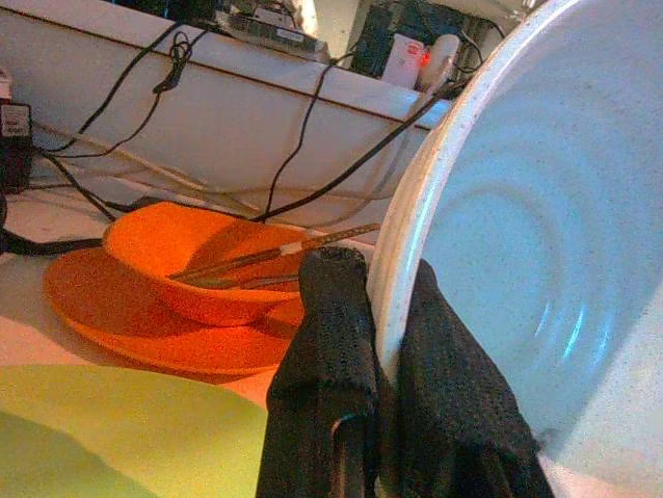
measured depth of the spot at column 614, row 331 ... 16.0 cm
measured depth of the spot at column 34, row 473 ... 19.5 cm
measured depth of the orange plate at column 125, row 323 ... 30.8 cm
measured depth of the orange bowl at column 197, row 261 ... 40.5 cm
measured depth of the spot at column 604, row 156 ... 13.5 cm
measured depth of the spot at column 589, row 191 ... 14.2 cm
